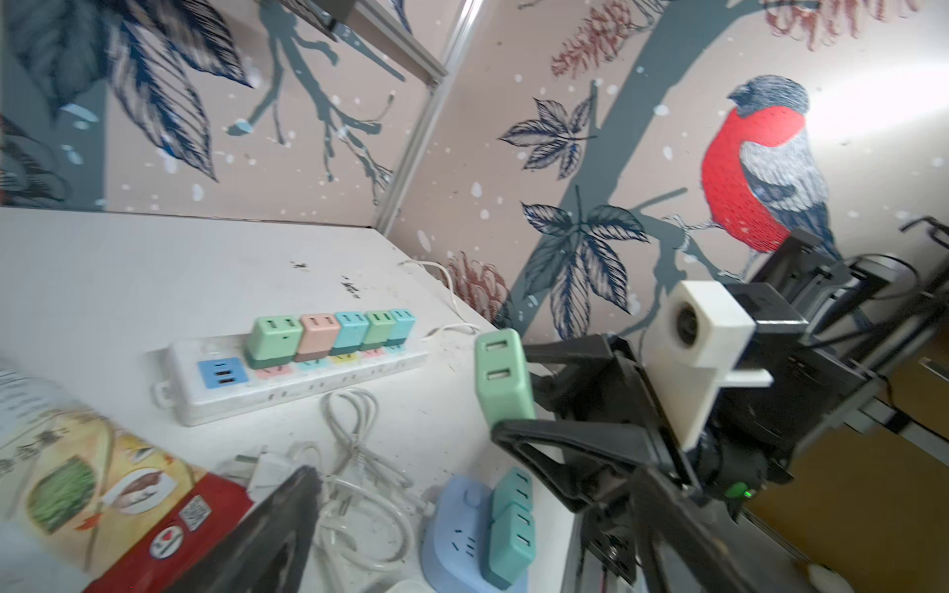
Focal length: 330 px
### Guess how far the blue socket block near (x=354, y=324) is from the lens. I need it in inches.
The depth is 15.8 in.

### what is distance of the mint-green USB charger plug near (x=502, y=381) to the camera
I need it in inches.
It's about 6.5 in away.

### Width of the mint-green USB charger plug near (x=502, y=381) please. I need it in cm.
Approximately 2.7 cm.

